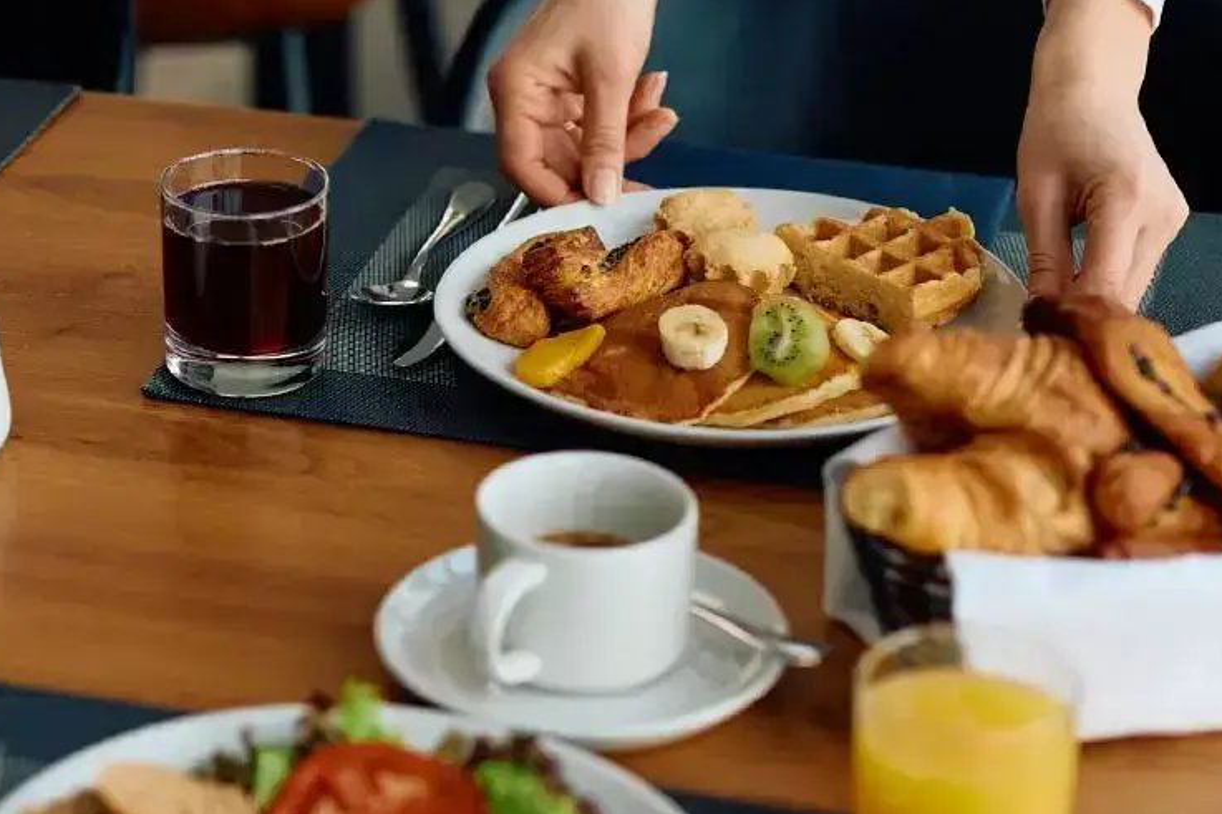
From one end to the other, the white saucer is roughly 0.15 meters.
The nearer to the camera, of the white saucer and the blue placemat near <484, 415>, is the white saucer.
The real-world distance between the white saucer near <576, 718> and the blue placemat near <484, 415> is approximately 0.30 meters.
